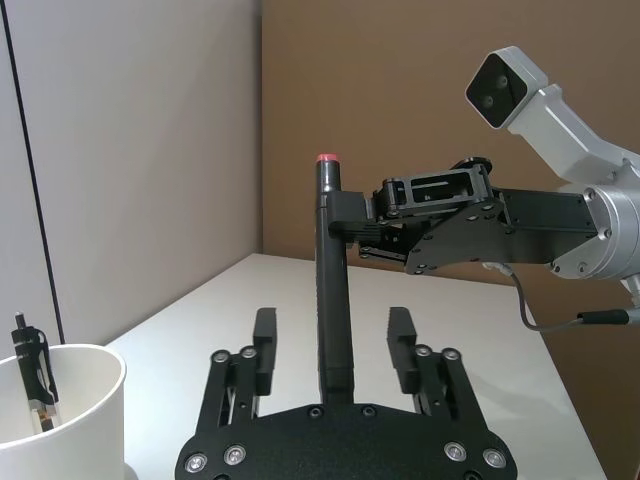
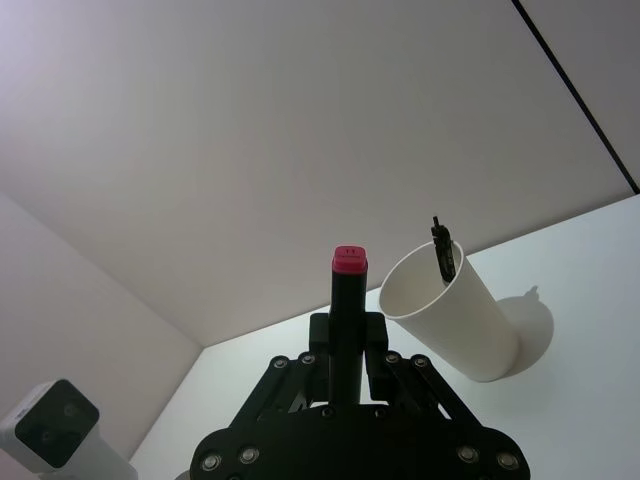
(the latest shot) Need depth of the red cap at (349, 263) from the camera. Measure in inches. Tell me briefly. Somewhere near 5.9 inches.
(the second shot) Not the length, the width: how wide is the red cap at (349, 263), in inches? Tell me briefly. About 0.5 inches across.
